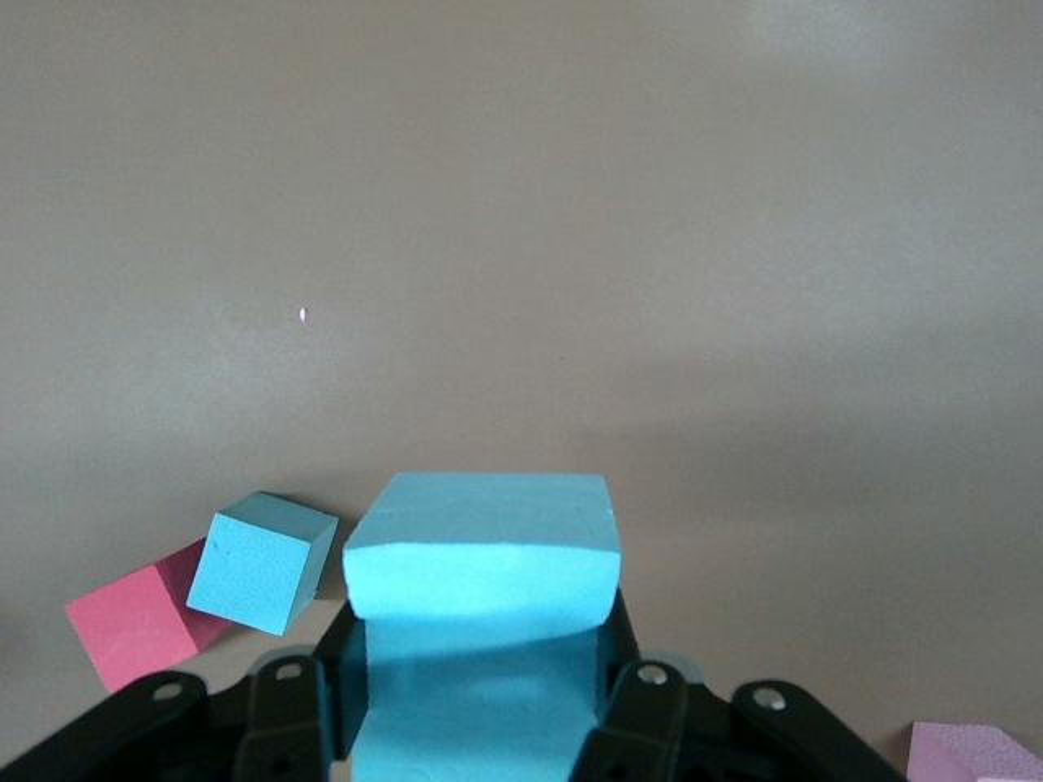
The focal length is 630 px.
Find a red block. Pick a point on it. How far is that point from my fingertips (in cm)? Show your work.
Where the fingertips would meet: at (487, 636), depth ≈ 16.4 cm
Red block: at (131, 629), depth ≈ 36.9 cm
Ahead = object depth − fingertip depth = 36.9 − 16.4 = 20.5 cm
Right of the fingertips ≈ -22.3 cm
Down from the fingertips ≈ 7.4 cm
Total distance = √(ahead² + right² + down²) = √(20.5² + (-22.3)² + 7.4²) = 31.2 cm
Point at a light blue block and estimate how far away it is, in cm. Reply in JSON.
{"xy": [483, 644], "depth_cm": 13.9}
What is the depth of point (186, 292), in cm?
41.7
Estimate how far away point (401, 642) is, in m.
0.139
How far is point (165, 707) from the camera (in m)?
0.101
